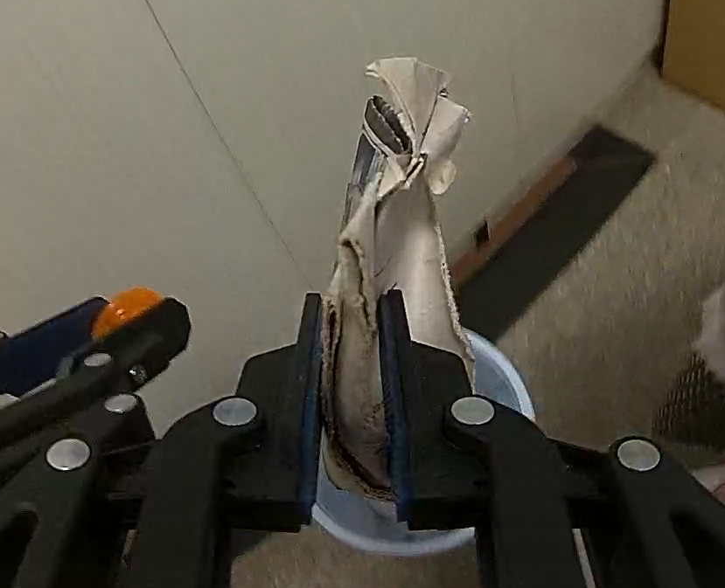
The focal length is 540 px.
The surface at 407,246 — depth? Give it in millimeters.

126

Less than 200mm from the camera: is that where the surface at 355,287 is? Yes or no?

Yes.

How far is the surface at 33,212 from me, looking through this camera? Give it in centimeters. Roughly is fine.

37

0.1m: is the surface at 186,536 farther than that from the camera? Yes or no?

No.

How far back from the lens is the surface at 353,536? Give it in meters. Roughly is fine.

0.48

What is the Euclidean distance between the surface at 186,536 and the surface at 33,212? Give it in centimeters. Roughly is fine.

40

